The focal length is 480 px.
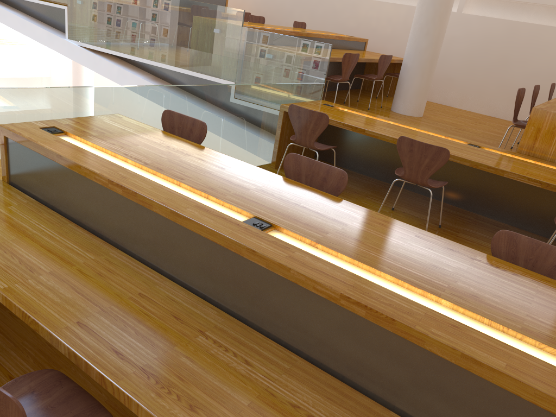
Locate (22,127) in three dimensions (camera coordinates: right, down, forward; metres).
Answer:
(-1.36, -0.43, 2.56)

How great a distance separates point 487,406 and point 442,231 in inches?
101

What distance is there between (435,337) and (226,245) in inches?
31.0

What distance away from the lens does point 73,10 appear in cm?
643

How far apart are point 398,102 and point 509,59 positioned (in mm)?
2182

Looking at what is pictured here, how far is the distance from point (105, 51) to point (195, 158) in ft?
15.1

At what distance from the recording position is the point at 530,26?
688 centimetres

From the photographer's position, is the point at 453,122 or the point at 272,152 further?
the point at 453,122

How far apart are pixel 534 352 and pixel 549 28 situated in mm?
6806

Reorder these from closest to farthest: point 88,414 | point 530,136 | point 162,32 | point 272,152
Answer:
point 88,414
point 530,136
point 272,152
point 162,32

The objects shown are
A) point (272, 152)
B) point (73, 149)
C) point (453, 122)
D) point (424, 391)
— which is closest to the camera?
point (424, 391)

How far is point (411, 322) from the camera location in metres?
1.44

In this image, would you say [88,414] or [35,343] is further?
[35,343]

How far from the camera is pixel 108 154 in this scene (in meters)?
2.44

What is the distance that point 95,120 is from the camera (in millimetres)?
2895

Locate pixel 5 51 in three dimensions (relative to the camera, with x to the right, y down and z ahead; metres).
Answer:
(-7.18, -4.13, 12.70)

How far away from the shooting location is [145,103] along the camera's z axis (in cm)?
332

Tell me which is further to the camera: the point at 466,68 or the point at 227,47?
the point at 466,68

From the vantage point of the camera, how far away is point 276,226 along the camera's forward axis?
1928 mm

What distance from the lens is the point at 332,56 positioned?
18.1ft

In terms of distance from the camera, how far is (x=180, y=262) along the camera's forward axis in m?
1.97

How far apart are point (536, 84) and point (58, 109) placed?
6.65 metres

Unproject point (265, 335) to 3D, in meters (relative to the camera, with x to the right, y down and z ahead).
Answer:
(-0.05, 0.47, 1.78)
